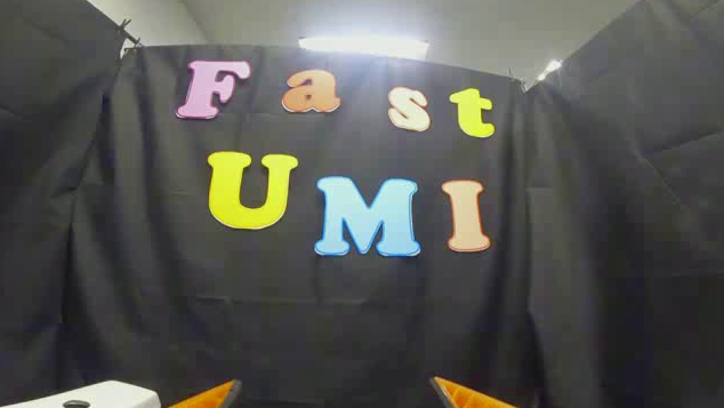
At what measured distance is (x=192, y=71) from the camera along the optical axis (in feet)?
4.263

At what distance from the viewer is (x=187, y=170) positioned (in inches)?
47.38

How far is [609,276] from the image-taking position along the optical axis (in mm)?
930

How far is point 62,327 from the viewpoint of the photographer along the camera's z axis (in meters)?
0.948

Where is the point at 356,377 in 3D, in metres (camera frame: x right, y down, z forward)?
(-0.011, 0.667, 1.109)

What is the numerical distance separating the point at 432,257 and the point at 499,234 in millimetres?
276

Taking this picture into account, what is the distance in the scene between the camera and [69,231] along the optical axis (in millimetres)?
1038

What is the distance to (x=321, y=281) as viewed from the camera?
1.182 metres

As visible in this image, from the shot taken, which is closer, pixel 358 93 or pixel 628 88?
pixel 628 88

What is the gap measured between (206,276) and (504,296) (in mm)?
1039

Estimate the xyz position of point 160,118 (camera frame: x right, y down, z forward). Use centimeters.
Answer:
(-75.9, -38.3, 121.4)

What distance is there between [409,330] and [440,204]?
51.6 cm

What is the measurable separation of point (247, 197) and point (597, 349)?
131.0 centimetres

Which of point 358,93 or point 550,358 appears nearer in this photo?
point 550,358

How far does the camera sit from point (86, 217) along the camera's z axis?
3.524 feet

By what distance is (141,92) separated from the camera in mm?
1222

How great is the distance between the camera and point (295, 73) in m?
1.364

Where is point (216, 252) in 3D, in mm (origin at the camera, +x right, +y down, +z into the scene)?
(-487, 182, 1159)

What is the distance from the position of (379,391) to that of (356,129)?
1.071m

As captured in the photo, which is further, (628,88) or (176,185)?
(176,185)

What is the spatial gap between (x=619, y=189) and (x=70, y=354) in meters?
2.040
